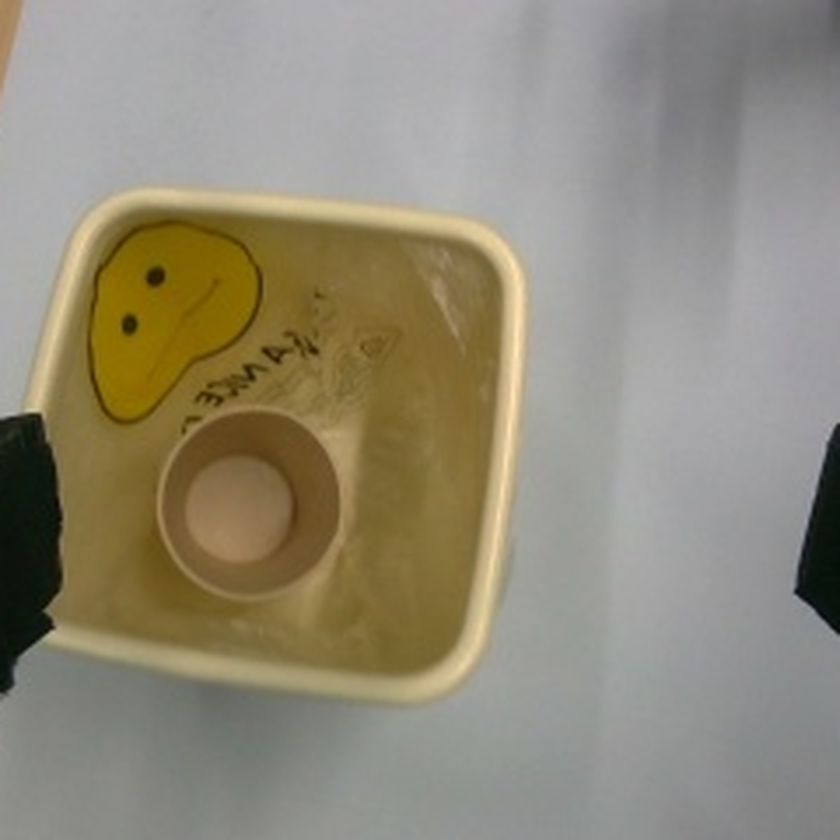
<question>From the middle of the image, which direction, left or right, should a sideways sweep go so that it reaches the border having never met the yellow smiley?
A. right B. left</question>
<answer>A</answer>
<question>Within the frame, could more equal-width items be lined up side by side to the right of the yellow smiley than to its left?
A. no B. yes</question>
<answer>B</answer>
